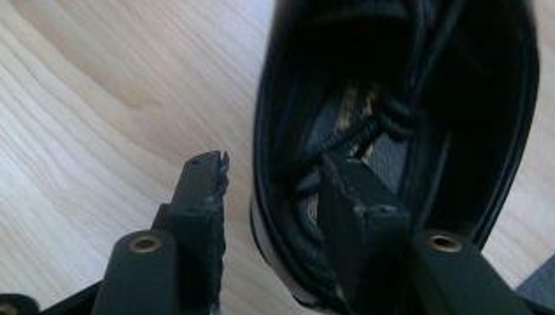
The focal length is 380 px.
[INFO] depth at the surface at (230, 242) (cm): 20.1
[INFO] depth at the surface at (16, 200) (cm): 20.5
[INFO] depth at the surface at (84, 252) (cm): 20.4
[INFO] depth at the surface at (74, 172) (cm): 20.3
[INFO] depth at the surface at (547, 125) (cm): 19.0
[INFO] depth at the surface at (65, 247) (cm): 20.5
